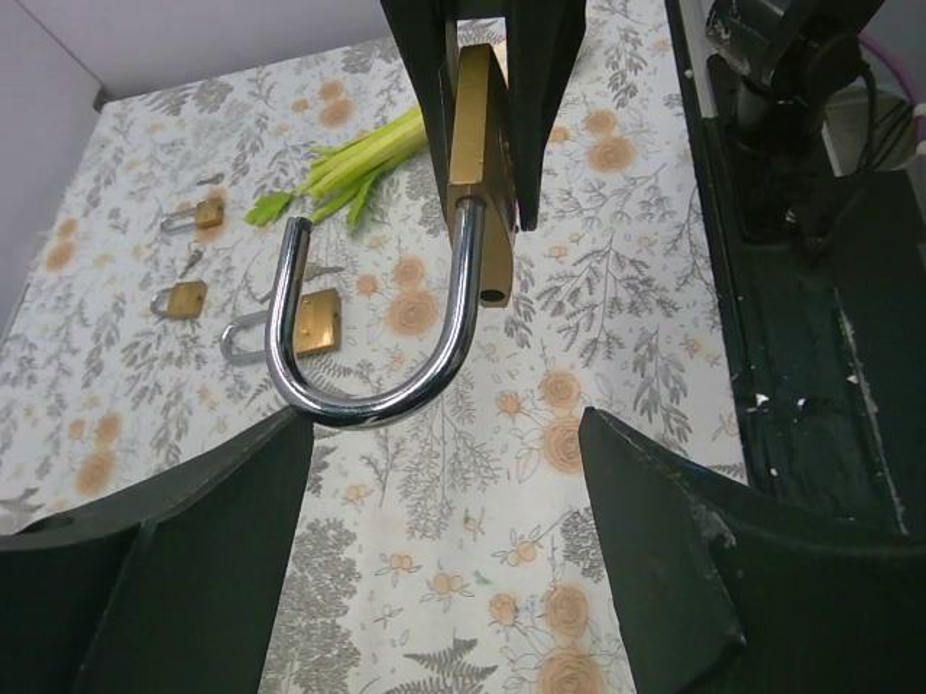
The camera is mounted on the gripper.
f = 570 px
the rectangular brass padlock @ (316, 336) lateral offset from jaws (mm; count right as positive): -113
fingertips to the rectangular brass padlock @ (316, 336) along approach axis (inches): 9.1
